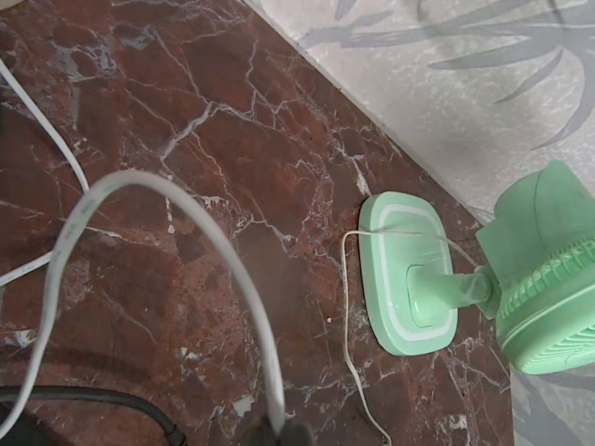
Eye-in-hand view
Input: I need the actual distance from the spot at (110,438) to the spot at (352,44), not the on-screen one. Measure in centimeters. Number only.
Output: 46.4
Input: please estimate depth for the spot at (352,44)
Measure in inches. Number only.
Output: 20.1
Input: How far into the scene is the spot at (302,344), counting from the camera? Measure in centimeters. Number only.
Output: 39.6
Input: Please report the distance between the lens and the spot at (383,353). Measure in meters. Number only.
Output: 0.485
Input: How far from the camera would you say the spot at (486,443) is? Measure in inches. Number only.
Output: 24.4
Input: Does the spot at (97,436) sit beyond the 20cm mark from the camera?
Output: yep
